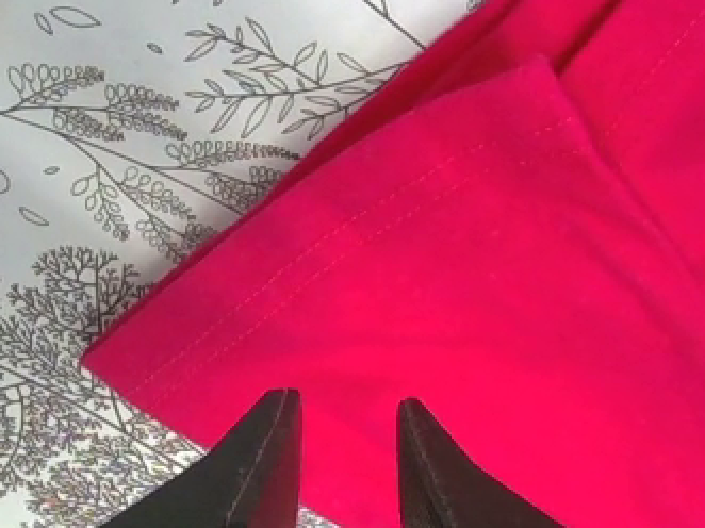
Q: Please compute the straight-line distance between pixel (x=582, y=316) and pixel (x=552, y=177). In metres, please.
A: 0.042 m.
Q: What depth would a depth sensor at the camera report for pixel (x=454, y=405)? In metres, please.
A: 0.214 m.
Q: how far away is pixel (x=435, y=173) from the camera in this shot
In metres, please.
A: 0.174 m.
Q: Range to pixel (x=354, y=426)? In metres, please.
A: 0.214 m.
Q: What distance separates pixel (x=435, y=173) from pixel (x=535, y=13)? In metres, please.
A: 0.038 m.
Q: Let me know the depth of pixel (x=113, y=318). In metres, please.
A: 0.196 m.
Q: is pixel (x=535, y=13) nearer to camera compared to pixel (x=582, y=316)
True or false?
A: True.
